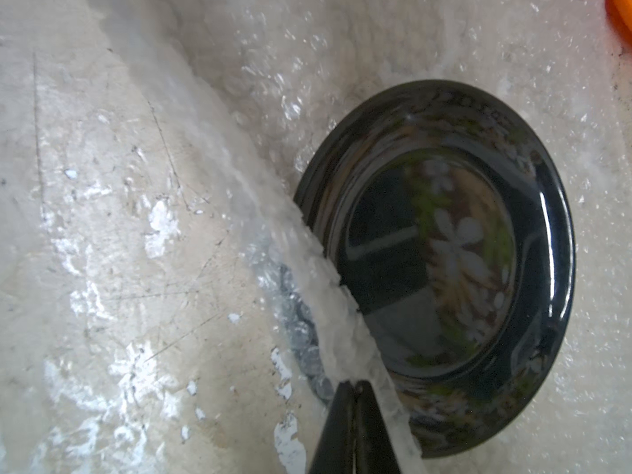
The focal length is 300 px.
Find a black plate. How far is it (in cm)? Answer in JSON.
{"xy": [430, 196], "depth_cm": 14.4}
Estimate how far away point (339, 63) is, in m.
0.134
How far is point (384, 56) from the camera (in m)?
0.142
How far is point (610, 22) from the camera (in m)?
0.204
